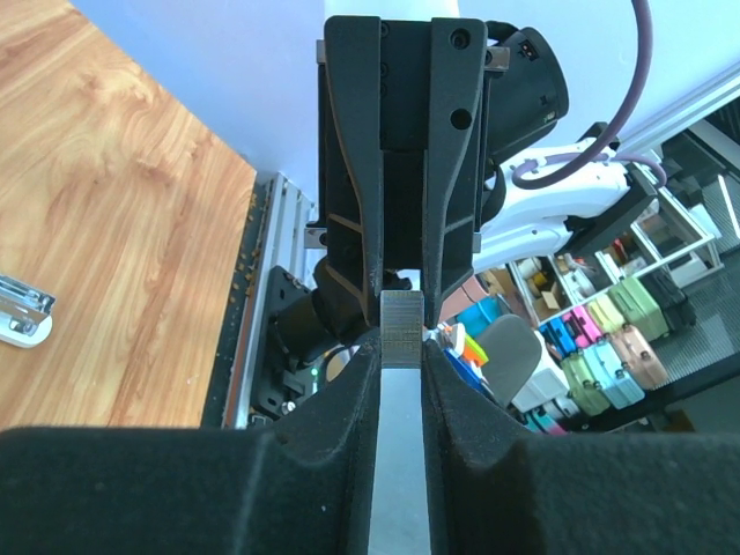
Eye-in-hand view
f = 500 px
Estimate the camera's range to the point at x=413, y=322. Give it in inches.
5.7 inches
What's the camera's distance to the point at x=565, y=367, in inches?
160.6 inches
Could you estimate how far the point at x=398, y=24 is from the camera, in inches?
7.7 inches
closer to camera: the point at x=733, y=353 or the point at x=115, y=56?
the point at x=115, y=56
